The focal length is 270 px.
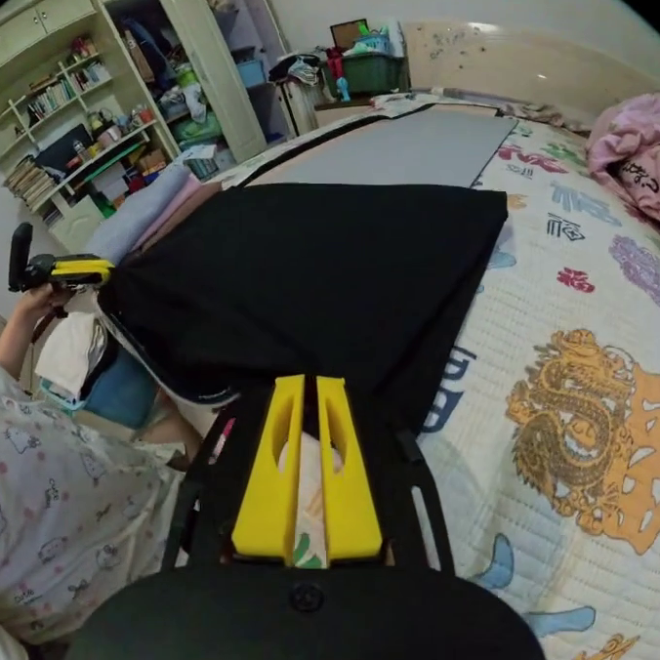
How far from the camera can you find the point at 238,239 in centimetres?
39.8

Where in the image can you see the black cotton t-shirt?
[301,276]

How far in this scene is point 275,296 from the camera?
0.295 metres

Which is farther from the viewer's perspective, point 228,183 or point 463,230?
point 228,183

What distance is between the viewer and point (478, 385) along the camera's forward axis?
0.205 m

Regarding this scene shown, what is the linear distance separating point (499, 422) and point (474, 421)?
2.0 centimetres

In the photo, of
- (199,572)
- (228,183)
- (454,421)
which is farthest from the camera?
(228,183)

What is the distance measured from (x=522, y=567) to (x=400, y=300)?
0.231m

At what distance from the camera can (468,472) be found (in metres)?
0.164

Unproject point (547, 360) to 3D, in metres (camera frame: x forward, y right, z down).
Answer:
(0.198, 0.189, 0.017)

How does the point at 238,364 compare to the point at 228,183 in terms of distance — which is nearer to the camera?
the point at 238,364

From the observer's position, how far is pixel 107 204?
1988 millimetres

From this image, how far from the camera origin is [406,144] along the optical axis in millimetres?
617

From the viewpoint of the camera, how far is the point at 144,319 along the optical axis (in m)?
0.360

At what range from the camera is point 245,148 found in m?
2.414

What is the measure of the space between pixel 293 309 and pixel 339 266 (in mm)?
72

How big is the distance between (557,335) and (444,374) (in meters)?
0.123

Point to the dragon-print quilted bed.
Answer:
(624, 458)

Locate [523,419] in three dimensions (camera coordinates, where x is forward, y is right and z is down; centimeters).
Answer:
(17.5, 15.0, 6.1)
